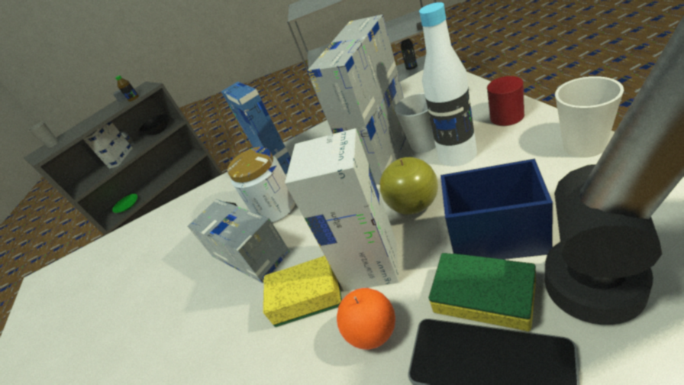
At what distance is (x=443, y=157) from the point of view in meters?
0.608

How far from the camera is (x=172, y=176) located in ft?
7.752

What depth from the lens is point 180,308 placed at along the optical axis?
57.1 cm

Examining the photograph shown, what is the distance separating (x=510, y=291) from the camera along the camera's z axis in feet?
1.294

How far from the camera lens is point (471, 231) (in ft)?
1.419

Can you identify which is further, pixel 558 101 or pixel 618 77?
pixel 618 77

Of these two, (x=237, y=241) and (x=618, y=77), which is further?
(x=618, y=77)

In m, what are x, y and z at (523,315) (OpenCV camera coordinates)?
(0.173, 0.117, 0.373)

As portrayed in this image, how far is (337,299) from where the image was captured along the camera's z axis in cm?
47.3

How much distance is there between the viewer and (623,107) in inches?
75.04

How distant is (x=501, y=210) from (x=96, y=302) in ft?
2.100

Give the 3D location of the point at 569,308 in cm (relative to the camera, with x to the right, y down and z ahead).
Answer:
(21.9, 11.1, 37.6)

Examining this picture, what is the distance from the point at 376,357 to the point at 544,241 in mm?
223

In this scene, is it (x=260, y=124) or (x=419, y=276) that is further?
(x=260, y=124)

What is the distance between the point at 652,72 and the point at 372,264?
1.017 feet

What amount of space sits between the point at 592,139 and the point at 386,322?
1.183 ft

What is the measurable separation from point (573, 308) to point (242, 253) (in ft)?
1.249

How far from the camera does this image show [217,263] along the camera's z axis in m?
0.619

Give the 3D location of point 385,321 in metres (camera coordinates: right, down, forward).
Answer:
(0.045, 0.132, 0.400)

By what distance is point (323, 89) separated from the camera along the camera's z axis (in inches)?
21.28

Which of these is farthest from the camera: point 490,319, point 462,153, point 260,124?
point 260,124

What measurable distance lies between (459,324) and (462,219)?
0.359 feet

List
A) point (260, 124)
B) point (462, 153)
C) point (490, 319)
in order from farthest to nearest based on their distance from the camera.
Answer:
1. point (260, 124)
2. point (462, 153)
3. point (490, 319)
